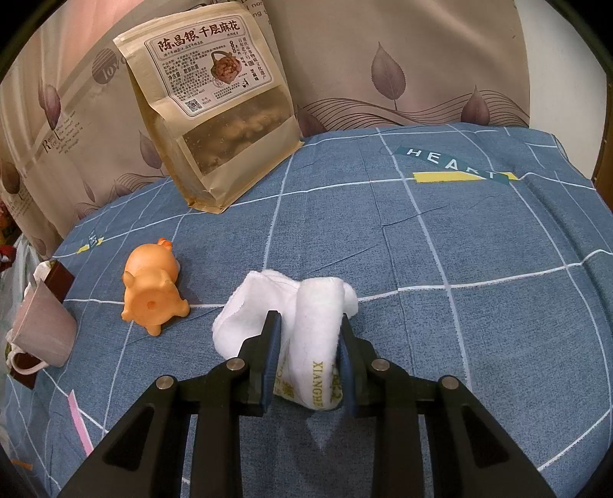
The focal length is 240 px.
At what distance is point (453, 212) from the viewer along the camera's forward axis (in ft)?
0.535

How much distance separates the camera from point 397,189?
196mm

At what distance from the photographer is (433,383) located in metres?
0.069

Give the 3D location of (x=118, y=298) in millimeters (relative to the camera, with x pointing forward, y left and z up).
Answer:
(189, 198, -41)

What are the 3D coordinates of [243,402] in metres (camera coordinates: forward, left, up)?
(0.063, 0.020, -0.046)

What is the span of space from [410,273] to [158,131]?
268 millimetres

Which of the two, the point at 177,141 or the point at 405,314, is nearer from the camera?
the point at 405,314

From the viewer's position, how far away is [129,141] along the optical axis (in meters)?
0.331

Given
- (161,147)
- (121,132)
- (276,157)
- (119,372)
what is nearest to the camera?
(119,372)

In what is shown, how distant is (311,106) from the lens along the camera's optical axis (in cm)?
30.0

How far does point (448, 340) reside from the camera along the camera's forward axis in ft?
0.343

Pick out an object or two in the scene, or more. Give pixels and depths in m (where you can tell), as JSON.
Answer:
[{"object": "leaf-print curtain", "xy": [403, 56]}, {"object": "blue checked bedspread", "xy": [440, 238], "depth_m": 0.150}, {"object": "pinkish mug", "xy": [42, 329]}, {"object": "orange rubber pig toy", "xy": [152, 291], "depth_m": 0.132}, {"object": "kraft snack bag", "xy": [213, 110], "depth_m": 0.189}]

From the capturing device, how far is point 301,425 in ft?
0.311

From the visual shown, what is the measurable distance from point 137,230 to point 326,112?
0.330m

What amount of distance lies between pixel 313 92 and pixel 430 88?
181 millimetres

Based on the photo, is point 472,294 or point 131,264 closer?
point 472,294

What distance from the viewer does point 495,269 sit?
12.1 centimetres

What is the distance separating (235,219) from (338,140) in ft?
0.602
